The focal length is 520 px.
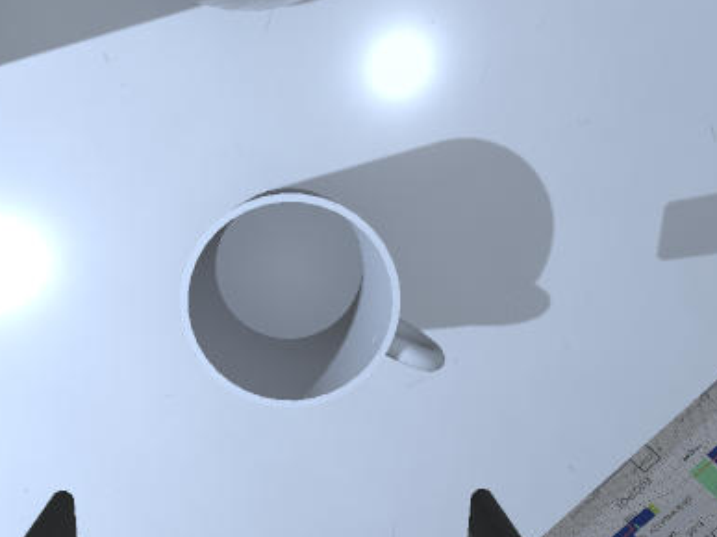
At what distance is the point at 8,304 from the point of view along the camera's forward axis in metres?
0.261

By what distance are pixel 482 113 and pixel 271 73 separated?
110 mm

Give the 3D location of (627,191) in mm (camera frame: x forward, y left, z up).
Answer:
(299, -139, 40)

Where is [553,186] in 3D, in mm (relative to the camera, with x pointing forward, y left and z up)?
(293, -100, 43)

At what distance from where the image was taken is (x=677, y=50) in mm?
289

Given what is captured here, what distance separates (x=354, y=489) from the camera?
0.309 meters

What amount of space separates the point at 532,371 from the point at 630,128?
138 mm

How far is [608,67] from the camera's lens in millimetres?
286

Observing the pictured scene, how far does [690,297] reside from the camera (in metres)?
0.315

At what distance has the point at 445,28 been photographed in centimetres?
27.0

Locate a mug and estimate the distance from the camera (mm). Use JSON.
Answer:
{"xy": [295, 302], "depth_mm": 280}

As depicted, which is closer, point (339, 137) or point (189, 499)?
point (339, 137)

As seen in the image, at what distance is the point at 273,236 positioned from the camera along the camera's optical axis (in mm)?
272

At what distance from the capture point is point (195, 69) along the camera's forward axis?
0.256 meters

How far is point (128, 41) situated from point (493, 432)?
0.292 metres

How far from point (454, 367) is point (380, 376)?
0.042m
